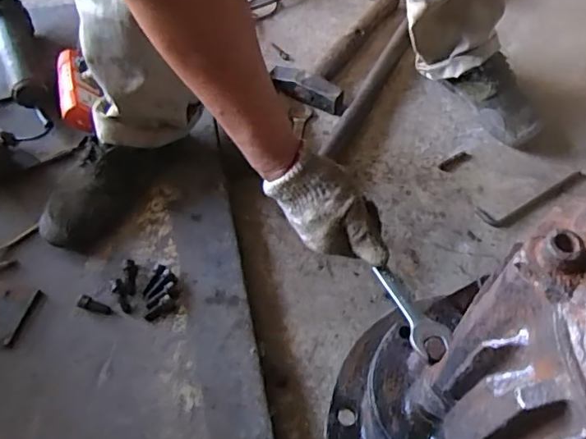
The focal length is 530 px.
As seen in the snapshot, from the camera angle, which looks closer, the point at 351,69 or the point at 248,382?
the point at 248,382

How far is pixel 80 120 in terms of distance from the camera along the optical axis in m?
0.793

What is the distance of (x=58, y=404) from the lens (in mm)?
626

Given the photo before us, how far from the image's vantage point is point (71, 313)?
686mm

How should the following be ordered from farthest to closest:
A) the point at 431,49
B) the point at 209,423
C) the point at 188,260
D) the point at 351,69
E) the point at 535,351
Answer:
the point at 351,69, the point at 431,49, the point at 188,260, the point at 209,423, the point at 535,351

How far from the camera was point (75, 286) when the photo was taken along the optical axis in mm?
710

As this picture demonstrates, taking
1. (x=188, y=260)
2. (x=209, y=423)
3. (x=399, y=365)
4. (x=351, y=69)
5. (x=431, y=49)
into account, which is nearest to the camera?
(x=399, y=365)

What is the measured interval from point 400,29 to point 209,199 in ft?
1.589

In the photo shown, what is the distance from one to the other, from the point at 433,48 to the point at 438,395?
635 mm

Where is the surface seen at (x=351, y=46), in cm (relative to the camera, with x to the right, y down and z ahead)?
(10.8, -31.8, 96.7)

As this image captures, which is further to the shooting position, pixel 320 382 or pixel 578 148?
pixel 578 148

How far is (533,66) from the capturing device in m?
0.969

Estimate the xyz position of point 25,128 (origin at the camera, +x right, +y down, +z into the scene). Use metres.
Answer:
(-0.414, -0.142, 0.849)

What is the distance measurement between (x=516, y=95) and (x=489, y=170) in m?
0.131

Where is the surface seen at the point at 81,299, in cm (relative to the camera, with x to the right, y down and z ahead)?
(-26.0, 9.9, 67.8)

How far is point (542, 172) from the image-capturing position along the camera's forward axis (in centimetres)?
83.9

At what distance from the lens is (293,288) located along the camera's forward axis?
0.734 m

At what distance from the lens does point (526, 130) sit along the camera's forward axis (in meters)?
0.838

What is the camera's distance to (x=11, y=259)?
724 millimetres

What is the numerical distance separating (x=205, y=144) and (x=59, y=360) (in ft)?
1.208

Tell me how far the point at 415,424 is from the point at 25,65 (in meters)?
0.796

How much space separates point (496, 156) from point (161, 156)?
52.9 centimetres

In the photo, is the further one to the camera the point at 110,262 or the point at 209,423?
the point at 110,262
